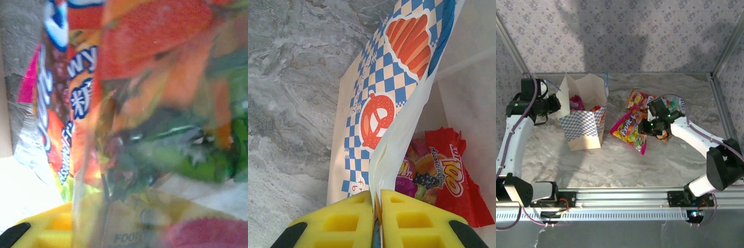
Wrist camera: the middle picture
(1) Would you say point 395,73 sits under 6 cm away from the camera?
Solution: No.
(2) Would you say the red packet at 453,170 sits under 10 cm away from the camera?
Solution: No.
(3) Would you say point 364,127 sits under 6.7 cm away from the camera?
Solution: No.
